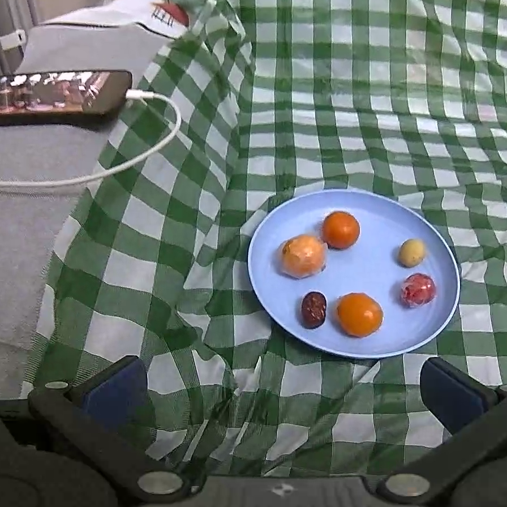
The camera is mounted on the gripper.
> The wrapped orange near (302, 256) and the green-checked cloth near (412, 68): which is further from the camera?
the green-checked cloth
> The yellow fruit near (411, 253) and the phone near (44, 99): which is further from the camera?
the yellow fruit
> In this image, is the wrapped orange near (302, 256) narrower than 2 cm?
nope
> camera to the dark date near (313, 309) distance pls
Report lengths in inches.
approximately 14.0 in
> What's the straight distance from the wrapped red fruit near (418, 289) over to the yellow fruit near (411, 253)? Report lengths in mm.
approximately 49 mm
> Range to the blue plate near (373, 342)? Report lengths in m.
approximately 0.352 m
